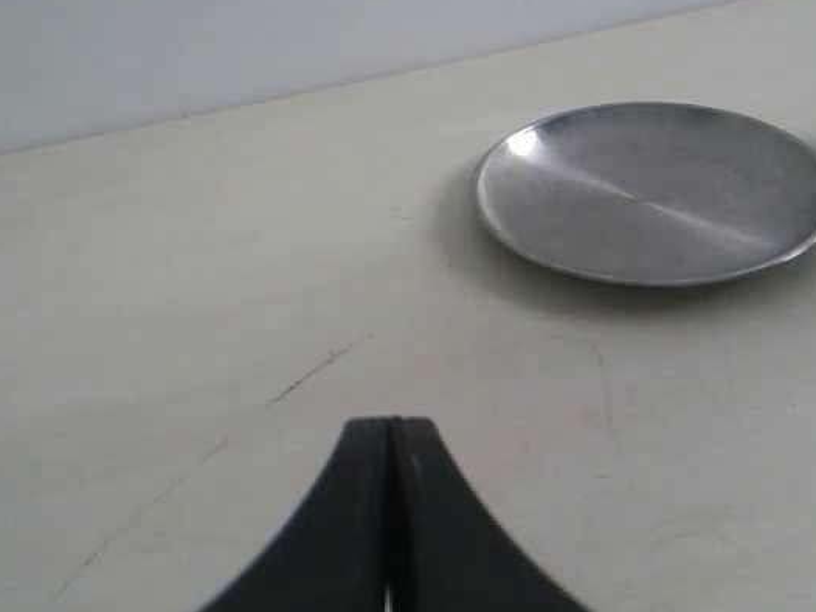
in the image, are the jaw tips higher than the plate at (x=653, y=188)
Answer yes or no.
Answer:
no
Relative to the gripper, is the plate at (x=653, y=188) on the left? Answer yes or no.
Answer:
no
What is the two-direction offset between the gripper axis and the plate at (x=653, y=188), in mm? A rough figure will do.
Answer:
162 millimetres right, then 46 millimetres down
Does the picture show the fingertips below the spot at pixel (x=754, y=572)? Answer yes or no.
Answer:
no
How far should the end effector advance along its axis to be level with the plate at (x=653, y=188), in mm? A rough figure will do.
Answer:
356 millimetres
